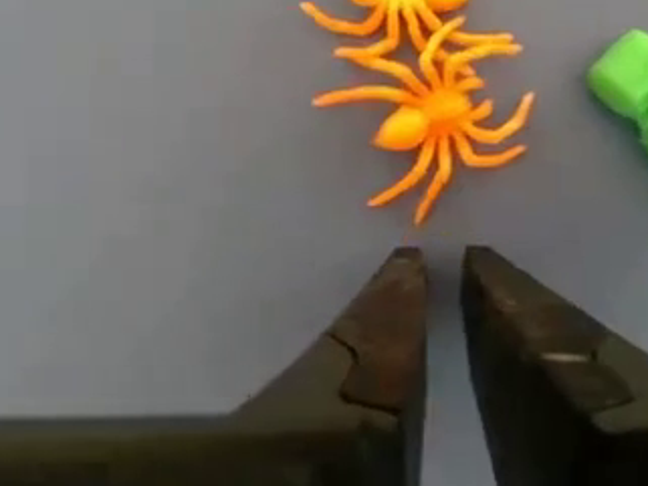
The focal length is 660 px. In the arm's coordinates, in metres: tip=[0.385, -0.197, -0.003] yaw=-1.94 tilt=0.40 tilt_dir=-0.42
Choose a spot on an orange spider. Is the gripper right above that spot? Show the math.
Orange spider: pixel (435, 117)
Where the gripper would land: (438, 284)
Error right in the image ≈ -0.001 m
Error up in the image ≈ 0.027 m
Image right, in the arm's axes = (cos(yaw), sin(yaw)) = (cos(-1.94), sin(-1.94)) = (-0.361, -0.933)
Image up, in the arm's axes = (-sin(yaw), cos(yaw)) = (0.933, -0.361)
Move = error right × image right + error up × image up = -0.001 × (-0.361, -0.933) + 0.027 × (0.933, -0.361) = (0.026, -0.009) m
Target = tip + move = (0.385, -0.197) + (0.026, -0.009) = (0.411, -0.206) m
Distance to move = √(0.026² + (-0.009)²) = 0.028 m
Lined up (within 0.02 m)? 0.028 ≥ 0.02, so no
